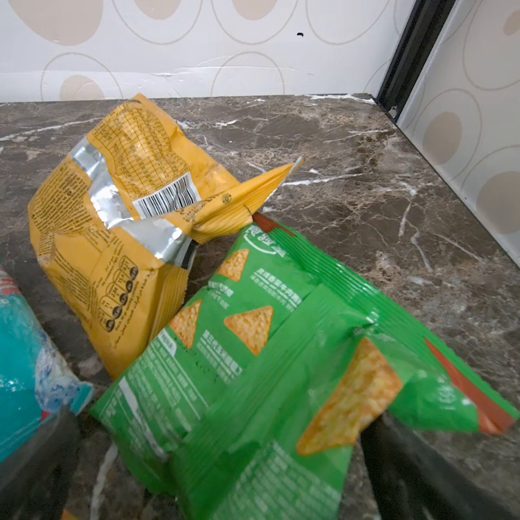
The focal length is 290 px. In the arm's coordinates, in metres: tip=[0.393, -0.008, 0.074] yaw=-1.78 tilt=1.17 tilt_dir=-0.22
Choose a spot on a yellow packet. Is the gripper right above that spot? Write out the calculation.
Yellow packet: at (137, 197)
Spot straight below the gripper: (217, 457)
Gap right in the image ≈ -0.042 m
Gap up in the image ≈ 0.098 m
Image right, in the arm's axes = (cos(yaw), sin(yaw)) = (cos(-1.78), sin(-1.78)) = (-0.208, -0.978)
Image up, in the arm's axes = (-sin(yaw), cos(yaw)) = (0.978, -0.208)
Move = gap right × image right + gap up × image up = -0.042 × (-0.208, -0.978) + 0.098 × (0.978, -0.208) = (0.105, 0.021) m
Target = tip + move = (0.393, -0.008) + (0.105, 0.021) = (0.498, 0.013) m
Distance to move = √(0.105² + 0.021²) = 0.107 m
Lined up (within 0.02 m)? 0.107 ≥ 0.02, so no
